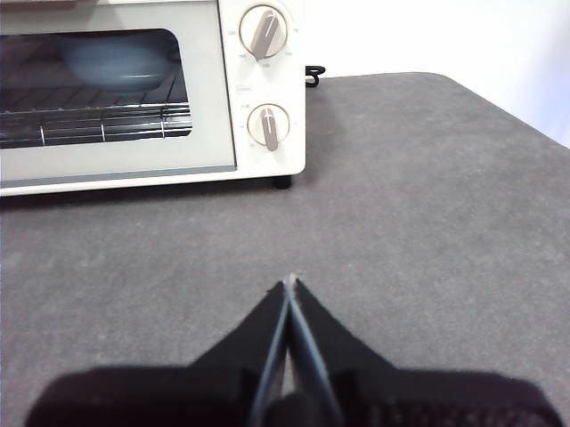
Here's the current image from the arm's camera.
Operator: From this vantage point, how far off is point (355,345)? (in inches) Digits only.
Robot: 3.5
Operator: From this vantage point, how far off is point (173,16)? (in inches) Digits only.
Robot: 11.6
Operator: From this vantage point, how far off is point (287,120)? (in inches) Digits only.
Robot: 13.9
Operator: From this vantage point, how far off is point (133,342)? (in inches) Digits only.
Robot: 10.1
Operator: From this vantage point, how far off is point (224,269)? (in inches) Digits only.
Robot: 12.3
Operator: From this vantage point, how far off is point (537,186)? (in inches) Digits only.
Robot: 16.3
